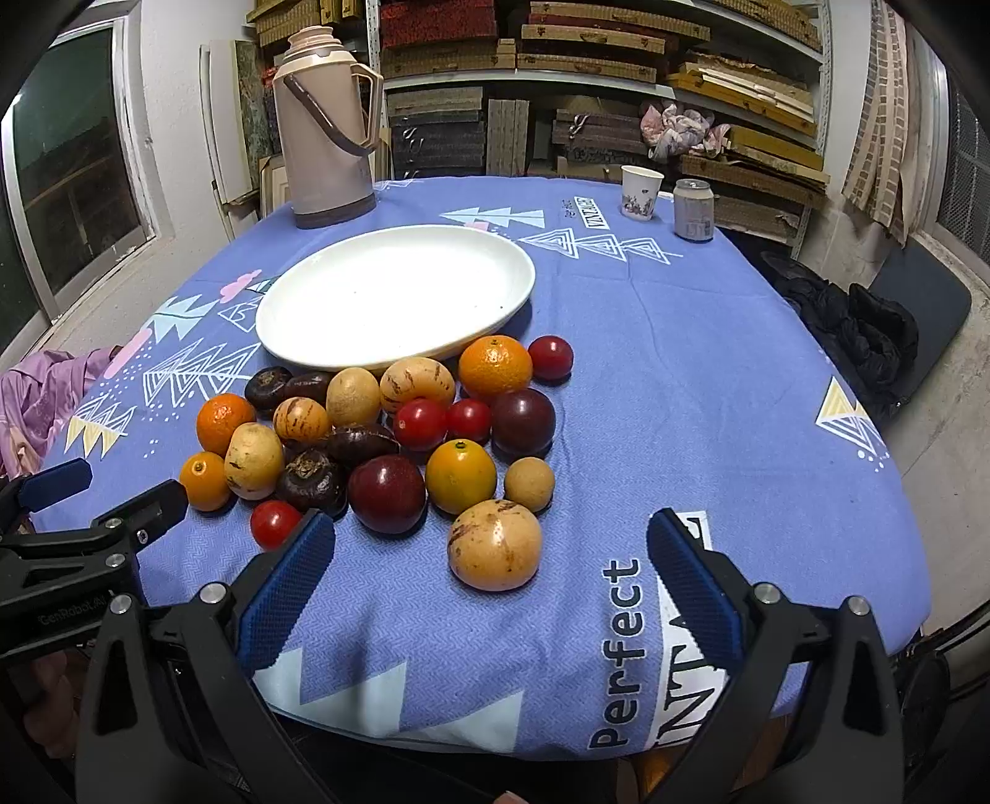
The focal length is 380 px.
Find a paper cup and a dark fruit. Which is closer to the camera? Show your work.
Paper cup: at (641, 182), depth ≈ 49.2 cm
Dark fruit: at (387, 490), depth ≈ 17.4 cm
Comparison: 17.4 < 49.2
Closer: dark fruit
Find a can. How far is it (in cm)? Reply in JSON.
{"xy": [692, 193], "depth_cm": 43.3}
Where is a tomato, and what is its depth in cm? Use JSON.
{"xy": [273, 520], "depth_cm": 16.4}
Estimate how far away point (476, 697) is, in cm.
12.8
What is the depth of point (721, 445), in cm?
22.3
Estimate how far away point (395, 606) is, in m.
0.16
